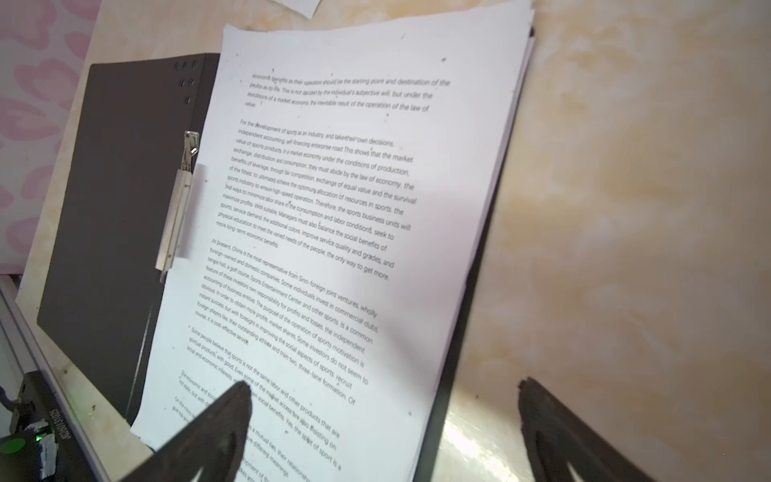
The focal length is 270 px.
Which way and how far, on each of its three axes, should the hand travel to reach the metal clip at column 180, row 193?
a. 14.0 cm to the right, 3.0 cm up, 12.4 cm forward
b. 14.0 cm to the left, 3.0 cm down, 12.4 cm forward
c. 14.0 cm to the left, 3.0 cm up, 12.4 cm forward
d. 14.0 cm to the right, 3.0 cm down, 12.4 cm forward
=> c
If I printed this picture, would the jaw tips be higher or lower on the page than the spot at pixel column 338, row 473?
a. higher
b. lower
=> a
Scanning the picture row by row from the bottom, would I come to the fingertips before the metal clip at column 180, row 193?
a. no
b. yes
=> b
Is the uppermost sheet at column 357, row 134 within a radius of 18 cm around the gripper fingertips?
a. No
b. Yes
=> b
